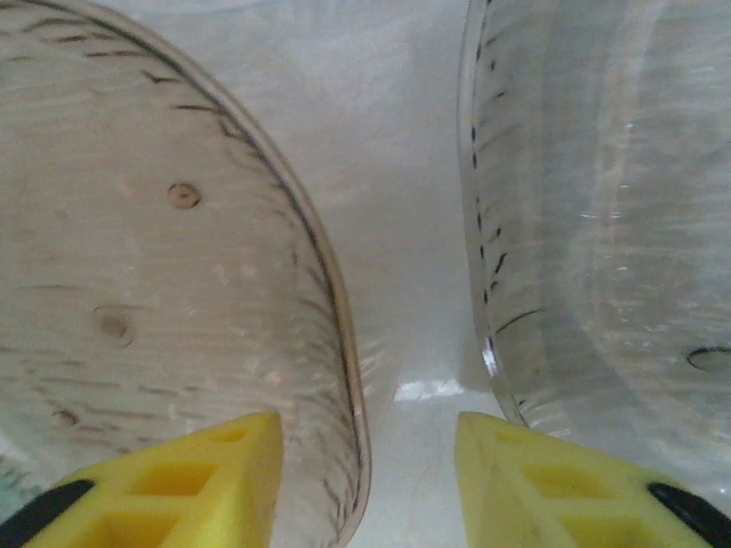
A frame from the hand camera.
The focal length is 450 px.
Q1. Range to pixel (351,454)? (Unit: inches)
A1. 4.6 in

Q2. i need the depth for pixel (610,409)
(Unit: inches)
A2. 3.7 in

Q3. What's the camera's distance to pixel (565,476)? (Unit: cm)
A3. 7.2 cm

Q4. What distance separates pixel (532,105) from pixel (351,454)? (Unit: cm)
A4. 9.3 cm

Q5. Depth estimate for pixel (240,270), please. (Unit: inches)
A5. 4.0 in

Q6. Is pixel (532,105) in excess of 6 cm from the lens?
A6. Yes

